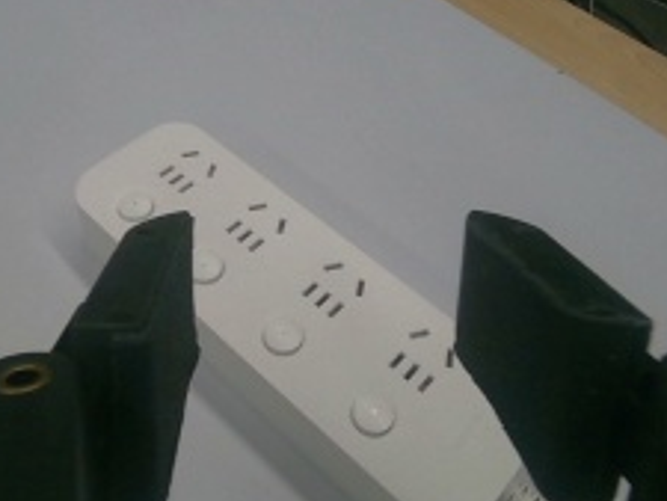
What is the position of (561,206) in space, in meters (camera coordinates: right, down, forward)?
(0.110, -0.022, 0.331)

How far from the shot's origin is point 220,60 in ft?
1.19

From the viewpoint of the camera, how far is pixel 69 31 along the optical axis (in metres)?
0.36

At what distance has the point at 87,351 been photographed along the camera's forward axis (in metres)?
0.07

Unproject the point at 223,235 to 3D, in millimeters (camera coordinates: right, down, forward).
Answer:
(-44, -6, 255)

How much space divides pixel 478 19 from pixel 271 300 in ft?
0.90

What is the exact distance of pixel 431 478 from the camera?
212 mm

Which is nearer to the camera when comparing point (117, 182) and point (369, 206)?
point (117, 182)

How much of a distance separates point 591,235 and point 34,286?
0.844 ft

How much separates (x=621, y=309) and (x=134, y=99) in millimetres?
308

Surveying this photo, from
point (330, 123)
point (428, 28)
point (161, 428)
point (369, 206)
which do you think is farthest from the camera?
point (428, 28)

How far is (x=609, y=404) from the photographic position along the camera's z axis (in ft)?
0.26

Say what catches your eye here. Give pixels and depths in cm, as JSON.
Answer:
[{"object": "power strip", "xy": [294, 312], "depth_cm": 24.0}]

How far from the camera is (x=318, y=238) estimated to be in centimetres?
26.1

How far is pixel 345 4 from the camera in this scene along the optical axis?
16.04 inches

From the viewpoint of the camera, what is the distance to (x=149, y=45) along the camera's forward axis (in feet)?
1.19

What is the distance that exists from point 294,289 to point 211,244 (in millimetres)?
38

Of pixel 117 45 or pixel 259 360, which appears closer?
pixel 259 360
